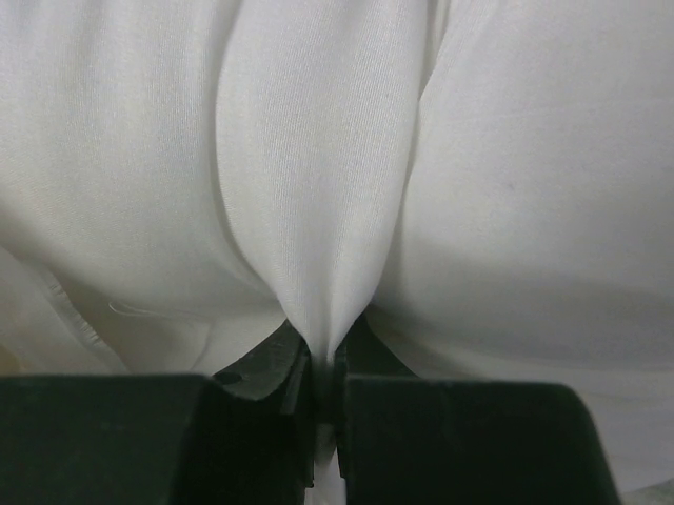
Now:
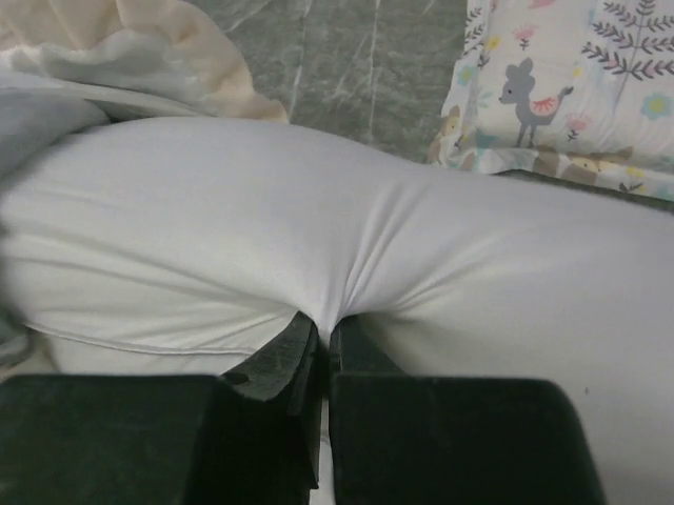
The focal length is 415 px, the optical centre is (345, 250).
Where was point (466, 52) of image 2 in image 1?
out of view
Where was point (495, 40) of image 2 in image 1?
out of view
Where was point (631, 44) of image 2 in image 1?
out of view
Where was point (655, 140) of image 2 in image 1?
out of view
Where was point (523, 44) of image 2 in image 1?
out of view
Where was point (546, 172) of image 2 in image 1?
out of view
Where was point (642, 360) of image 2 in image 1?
out of view
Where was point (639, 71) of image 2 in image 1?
out of view
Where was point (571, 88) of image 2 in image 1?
out of view
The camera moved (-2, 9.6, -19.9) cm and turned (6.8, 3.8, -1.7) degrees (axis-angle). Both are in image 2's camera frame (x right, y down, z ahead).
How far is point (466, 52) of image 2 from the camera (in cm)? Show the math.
Same point in image 1: out of view, so can't triangulate
Estimated depth: about 51.0 cm
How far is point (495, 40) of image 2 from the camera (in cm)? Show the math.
Same point in image 1: out of view, so can't triangulate
Estimated depth: about 45.1 cm
